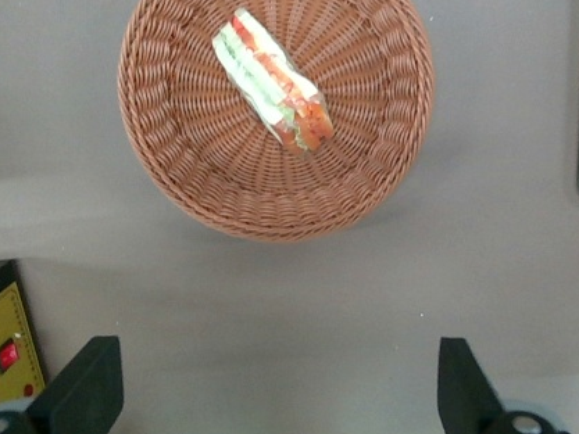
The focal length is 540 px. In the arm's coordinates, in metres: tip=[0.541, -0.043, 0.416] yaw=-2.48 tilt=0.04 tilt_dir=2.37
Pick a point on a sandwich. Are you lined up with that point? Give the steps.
Sandwich: pixel (272, 79)
Where the gripper would land: (308, 144)
Error right in the image: about -0.026 m
Error up in the image: about 0.071 m
Image right, in the arm's axes = (cos(yaw), sin(yaw)) = (cos(-2.48), sin(-2.48)) = (-0.789, -0.614)
Image up, in the arm's axes = (-sin(yaw), cos(yaw)) = (0.614, -0.789)
Move = error right * image right + error up * image up = -0.026 * (-0.789, -0.614) + 0.071 * (0.614, -0.789) = (0.064, -0.040) m
Target = tip + move = (0.541, -0.043) + (0.064, -0.040) = (0.605, -0.083) m
Distance to move = sqrt(0.064^2 + (-0.040)^2) = 0.075 m
Lined up (within 0.02 m)? 0.075 >= 0.02, so no
